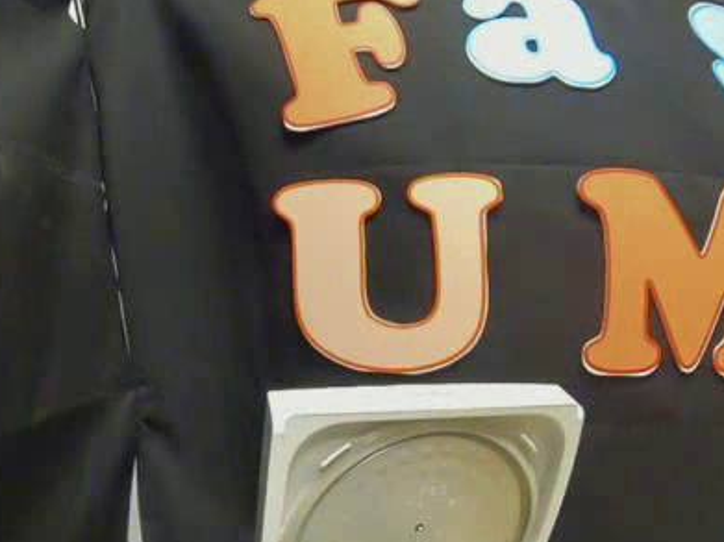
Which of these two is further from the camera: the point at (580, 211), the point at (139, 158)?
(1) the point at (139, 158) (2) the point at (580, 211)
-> (1)
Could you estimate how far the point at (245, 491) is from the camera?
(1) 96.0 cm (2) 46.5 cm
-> (1)
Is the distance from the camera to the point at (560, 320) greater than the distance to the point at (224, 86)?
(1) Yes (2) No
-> (2)
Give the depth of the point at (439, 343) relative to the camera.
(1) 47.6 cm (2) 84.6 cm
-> (2)
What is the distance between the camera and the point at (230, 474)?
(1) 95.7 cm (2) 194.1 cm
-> (1)
